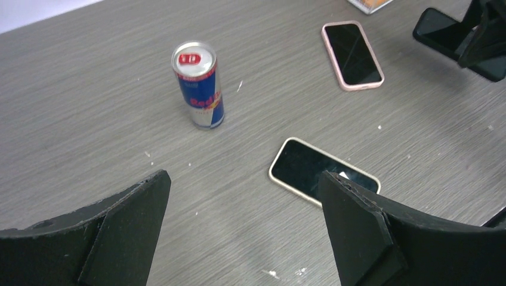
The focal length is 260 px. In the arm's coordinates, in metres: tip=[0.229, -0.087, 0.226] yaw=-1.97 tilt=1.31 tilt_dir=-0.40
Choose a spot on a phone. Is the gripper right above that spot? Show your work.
Phone: pixel (359, 74)
Going straight down, the gripper lands at: (246, 225)
Error right in the picture ~ 0.195 m
Error up in the picture ~ 0.254 m
Picture right, in the arm's axes = (cos(yaw), sin(yaw)) = (cos(-1.97), sin(-1.97)) = (-0.389, -0.921)
Picture up, in the arm's axes = (-sin(yaw), cos(yaw)) = (0.921, -0.389)
Move = error right * picture right + error up * picture up = 0.195 * (-0.389, -0.921) + 0.254 * (0.921, -0.389) = (0.158, -0.278) m
Goal = tip + move = (0.229, -0.087) + (0.158, -0.278) = (0.387, -0.365) m
Distance to move = sqrt(0.158**2 + (-0.278)**2) = 0.320 m
Lined up (within 0.02 m)? 0.320 >= 0.02, so no
